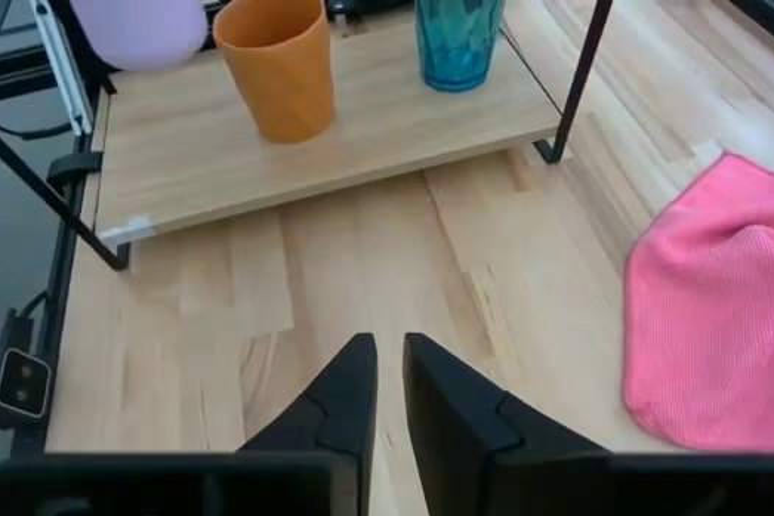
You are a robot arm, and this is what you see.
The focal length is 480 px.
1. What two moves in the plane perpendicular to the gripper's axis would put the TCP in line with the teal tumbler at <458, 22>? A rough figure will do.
Move the gripper 7 centimeters right and 11 centimeters up.
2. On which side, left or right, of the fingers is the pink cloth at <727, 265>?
Hmm, right.
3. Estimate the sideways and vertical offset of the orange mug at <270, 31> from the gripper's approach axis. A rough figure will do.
To line the gripper up with the orange mug at <270, 31> in its own frame, it should move 8 centimeters left and 10 centimeters up.
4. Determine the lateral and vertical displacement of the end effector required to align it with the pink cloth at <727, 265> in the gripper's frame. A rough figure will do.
To center the pink cloth at <727, 265> on the tool axis, the gripper moves 25 centimeters right and 6 centimeters down.
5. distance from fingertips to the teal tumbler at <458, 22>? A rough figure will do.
Around 34 centimeters to the teal tumbler at <458, 22>.
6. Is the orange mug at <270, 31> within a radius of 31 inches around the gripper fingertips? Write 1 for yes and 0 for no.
1
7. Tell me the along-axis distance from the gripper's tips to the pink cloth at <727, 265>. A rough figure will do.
Roughly 21 centimeters ahead of the tips.
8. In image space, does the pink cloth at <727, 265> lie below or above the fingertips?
In the camera image, the pink cloth at <727, 265> is above the fingertips.
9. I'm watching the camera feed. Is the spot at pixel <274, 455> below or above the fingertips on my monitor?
The spot at pixel <274, 455> appears below the fingertips in the image.
